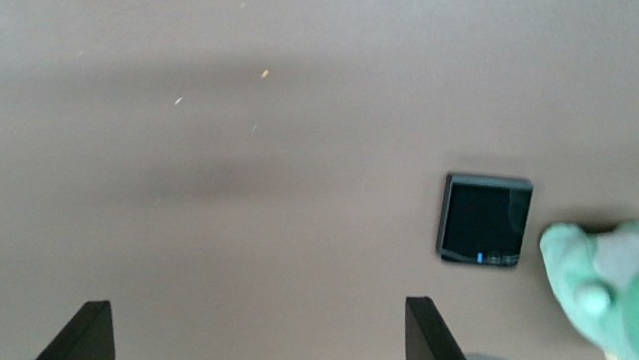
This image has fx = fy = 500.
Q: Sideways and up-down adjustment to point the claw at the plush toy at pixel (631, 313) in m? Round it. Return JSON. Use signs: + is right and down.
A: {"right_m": 0.24, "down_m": 0.08}
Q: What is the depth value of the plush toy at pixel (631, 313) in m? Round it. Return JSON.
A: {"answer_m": 0.33}
